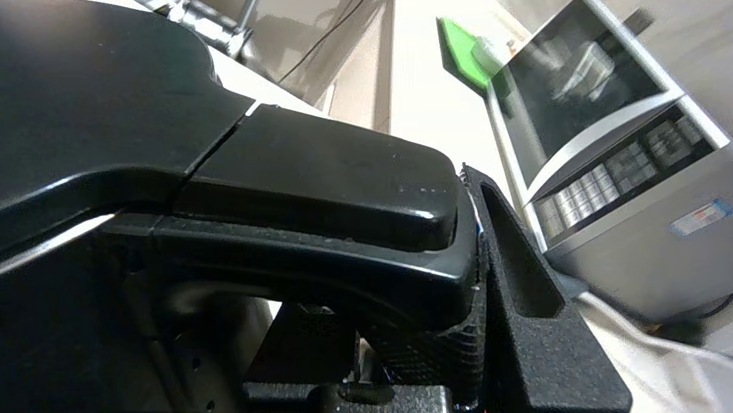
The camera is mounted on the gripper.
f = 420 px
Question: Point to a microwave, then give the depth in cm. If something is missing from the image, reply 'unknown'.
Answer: (620,177), 55.3 centimeters

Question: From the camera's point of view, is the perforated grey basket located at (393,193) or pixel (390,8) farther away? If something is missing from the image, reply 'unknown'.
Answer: unknown

